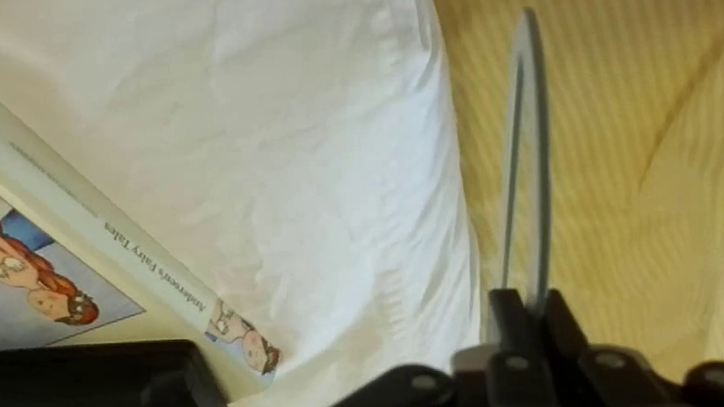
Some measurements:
Relative to the camera, the surface at column 365, row 203 sits at a depth of 12.1 in.
The image puts the surface at column 244, row 5 at a depth of 9.2 in.
The surface at column 629, row 62 has a depth from the camera of 14.3 in.
Along the camera's viewing axis, the surface at column 551, row 68 is 15.0 in out.
When the surface at column 134, row 359 and the surface at column 484, row 114 are compared by camera distance, the farther is the surface at column 484, row 114.
